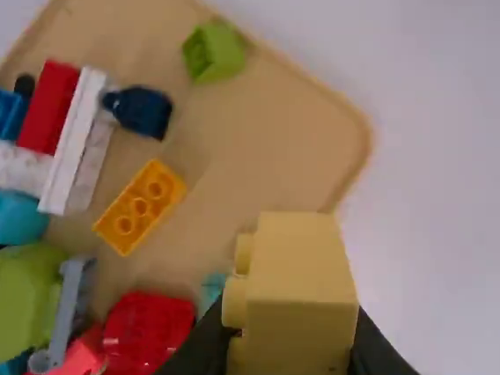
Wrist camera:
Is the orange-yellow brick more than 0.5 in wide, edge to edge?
Yes
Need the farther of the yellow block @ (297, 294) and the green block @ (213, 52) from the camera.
green block
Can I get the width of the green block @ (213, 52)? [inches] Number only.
2
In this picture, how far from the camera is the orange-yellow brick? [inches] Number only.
9
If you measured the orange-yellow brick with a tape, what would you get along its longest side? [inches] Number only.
3
